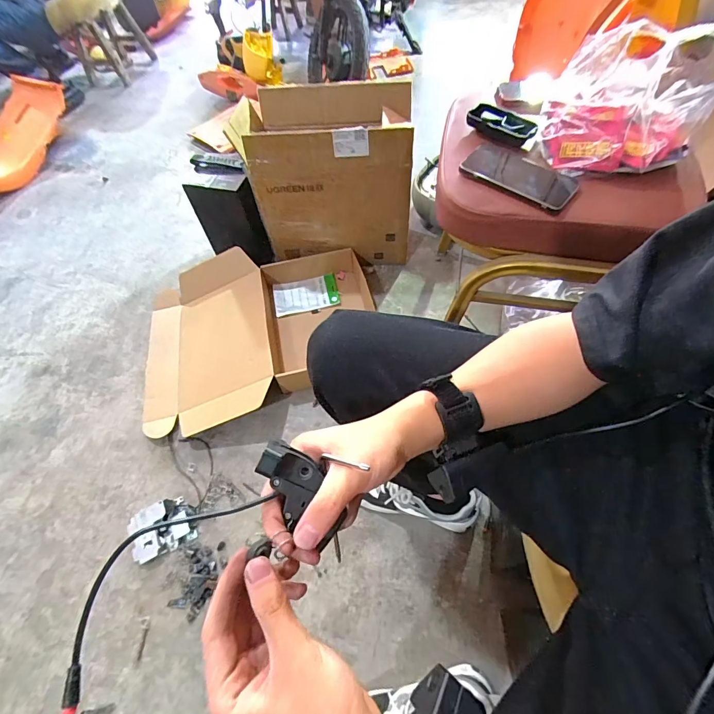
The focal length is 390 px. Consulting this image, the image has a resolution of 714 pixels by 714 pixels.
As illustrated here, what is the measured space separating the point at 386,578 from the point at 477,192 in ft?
2.268

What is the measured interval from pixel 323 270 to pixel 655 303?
930mm

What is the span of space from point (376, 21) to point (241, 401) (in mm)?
1750

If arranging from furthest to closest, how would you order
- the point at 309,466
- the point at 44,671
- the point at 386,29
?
the point at 386,29 → the point at 44,671 → the point at 309,466

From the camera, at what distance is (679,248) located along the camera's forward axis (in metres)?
0.299

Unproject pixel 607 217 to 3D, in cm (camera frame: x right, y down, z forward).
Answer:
(35.3, -19.7, 54.6)

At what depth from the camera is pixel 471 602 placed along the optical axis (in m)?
0.702

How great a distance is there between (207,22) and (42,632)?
2195 millimetres

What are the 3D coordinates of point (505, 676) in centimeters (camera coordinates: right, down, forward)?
(24.4, 52.6, 63.7)

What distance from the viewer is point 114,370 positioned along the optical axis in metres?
1.005

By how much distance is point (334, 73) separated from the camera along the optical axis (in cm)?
149.8

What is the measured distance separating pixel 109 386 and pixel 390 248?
2.745 feet

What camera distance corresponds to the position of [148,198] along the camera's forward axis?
1403 millimetres

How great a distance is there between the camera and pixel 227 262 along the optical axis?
1081mm

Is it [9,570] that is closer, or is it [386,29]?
[9,570]

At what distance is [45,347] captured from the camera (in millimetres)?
1049

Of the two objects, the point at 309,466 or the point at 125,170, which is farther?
the point at 125,170

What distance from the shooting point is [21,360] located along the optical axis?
1.035 meters

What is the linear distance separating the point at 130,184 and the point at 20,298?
0.584 meters

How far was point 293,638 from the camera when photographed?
21.8 cm

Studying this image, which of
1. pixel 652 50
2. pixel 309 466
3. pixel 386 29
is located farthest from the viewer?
pixel 386 29

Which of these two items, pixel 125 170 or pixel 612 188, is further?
pixel 125 170

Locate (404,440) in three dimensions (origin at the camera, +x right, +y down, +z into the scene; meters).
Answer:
(0.037, 0.064, 0.298)
